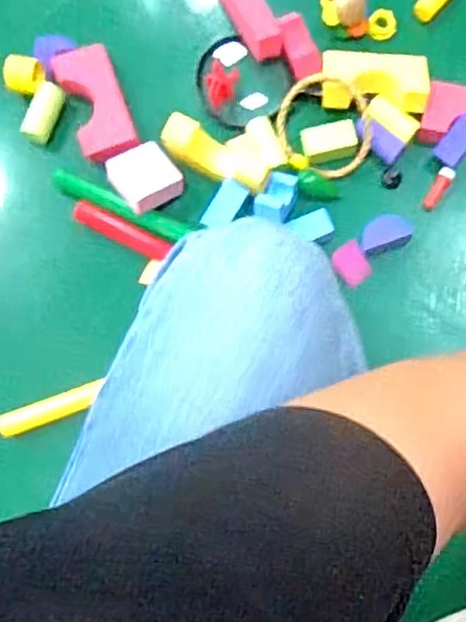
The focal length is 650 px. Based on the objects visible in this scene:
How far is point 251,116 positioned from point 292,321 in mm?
653

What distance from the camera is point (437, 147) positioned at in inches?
35.82

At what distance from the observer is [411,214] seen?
2.992 ft

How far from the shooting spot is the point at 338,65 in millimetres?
911

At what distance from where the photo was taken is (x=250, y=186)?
3.001 feet

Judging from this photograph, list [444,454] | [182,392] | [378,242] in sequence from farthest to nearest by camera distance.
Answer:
[378,242] > [182,392] > [444,454]

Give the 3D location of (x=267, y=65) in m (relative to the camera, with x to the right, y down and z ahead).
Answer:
(0.055, -0.349, 0.981)

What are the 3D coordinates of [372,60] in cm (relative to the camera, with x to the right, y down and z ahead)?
(19.1, -33.5, 89.8)

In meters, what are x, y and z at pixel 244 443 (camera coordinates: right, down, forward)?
(0.004, 0.043, 0.210)

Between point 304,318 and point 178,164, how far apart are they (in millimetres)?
579

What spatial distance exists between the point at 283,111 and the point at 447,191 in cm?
25.2

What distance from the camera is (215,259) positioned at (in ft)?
1.351

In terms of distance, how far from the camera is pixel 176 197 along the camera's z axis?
93.6cm

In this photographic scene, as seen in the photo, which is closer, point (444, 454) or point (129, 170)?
point (444, 454)

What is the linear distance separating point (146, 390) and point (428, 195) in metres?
0.648

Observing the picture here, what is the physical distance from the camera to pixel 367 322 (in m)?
0.904

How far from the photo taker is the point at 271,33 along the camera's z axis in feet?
3.068

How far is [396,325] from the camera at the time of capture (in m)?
0.898

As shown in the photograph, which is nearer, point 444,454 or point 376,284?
point 444,454

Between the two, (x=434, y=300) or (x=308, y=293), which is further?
(x=434, y=300)

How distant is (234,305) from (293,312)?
0.035m

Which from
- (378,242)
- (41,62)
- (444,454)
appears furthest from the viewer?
(41,62)

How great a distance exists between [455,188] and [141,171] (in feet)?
1.423
